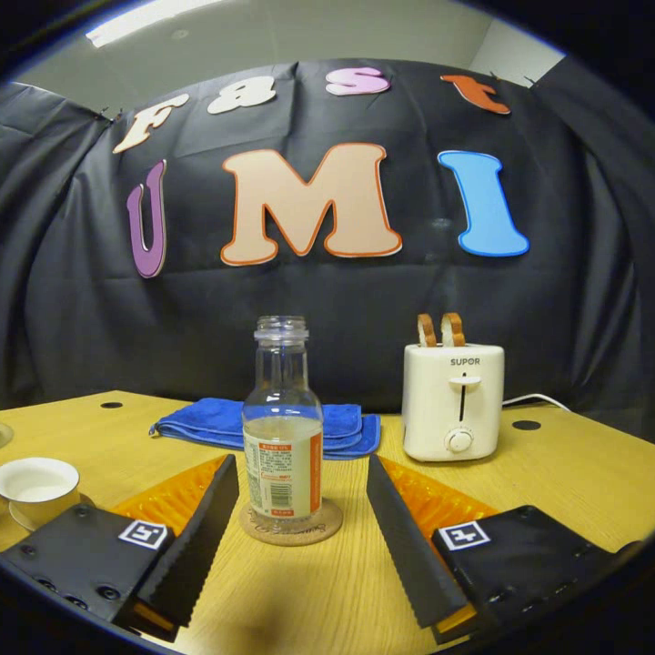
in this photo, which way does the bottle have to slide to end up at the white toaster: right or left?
Right

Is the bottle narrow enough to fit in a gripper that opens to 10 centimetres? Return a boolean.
True

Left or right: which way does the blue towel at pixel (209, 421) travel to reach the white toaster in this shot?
Right

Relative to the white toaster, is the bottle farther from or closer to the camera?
Closer

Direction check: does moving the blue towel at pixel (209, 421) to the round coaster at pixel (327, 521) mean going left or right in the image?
Right

